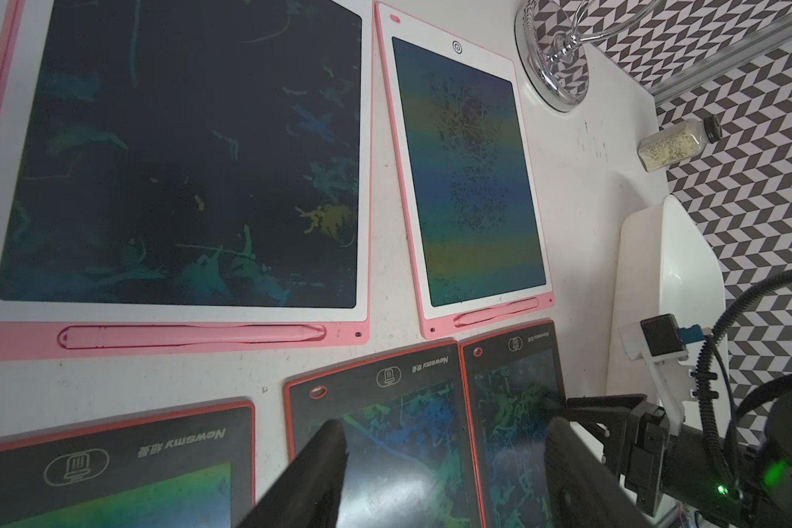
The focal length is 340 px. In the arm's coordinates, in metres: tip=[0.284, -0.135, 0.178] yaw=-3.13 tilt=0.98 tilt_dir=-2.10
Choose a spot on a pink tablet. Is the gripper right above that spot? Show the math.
Pink tablet: pixel (169, 216)
Where the gripper would land: (272, 403)
Error right in the picture: about -0.072 m
Error up in the picture: about 0.098 m
Picture right, in the arm's axes = (cos(yaw), sin(yaw)) = (cos(-3.13), sin(-3.13)) = (-1.000, -0.012)
Picture up, in the arm's axes = (-sin(yaw), cos(yaw)) = (0.012, -1.000)
Move = error right * picture right + error up * picture up = -0.072 * (-1.000, -0.012) + 0.098 * (0.012, -1.000) = (0.073, -0.097) m
Goal = tip + move = (0.284, -0.135) + (0.073, -0.097) = (0.357, -0.232) m
Distance to move = sqrt(0.073^2 + (-0.097)^2) = 0.121 m
Lined up (within 0.02 m)? 0.121 >= 0.02, so no
